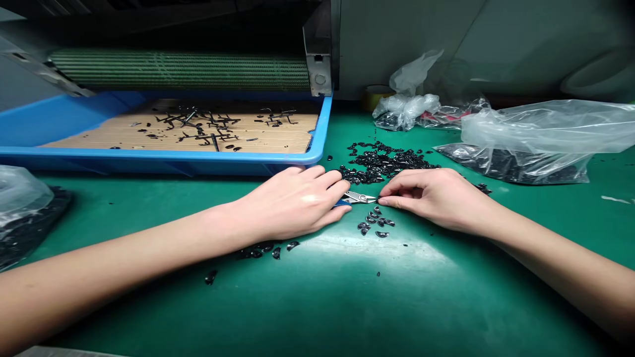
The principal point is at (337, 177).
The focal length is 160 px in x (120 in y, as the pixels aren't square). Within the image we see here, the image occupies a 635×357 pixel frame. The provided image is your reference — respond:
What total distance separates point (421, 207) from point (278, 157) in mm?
188

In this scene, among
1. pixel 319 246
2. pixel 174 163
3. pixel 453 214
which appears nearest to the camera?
pixel 453 214

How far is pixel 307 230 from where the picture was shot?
173 millimetres

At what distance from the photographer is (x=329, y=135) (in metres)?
0.355

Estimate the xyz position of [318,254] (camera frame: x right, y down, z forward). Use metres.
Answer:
(-0.022, 0.117, 0.183)

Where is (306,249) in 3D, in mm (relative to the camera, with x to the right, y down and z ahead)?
(-37, 112, 187)

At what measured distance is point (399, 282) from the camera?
0.543ft

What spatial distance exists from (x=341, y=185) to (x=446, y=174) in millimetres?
116

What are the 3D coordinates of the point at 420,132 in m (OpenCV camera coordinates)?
(0.194, -0.142, 0.375)

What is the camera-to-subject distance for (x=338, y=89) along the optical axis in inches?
18.48

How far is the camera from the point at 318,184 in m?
0.179

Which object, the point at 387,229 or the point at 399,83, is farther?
the point at 399,83

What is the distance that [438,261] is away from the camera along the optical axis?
0.591 feet

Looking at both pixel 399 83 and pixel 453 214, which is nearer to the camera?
pixel 453 214

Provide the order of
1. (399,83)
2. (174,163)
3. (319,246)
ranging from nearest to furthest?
(319,246), (174,163), (399,83)

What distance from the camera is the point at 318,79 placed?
291 mm

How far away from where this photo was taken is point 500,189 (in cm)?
27.3

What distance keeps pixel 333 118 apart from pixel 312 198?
0.354m

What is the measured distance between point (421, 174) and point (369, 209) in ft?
0.302

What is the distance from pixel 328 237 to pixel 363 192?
98 millimetres

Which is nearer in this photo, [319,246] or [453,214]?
[453,214]

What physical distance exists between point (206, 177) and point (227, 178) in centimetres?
3.5

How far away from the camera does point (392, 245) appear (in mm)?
192
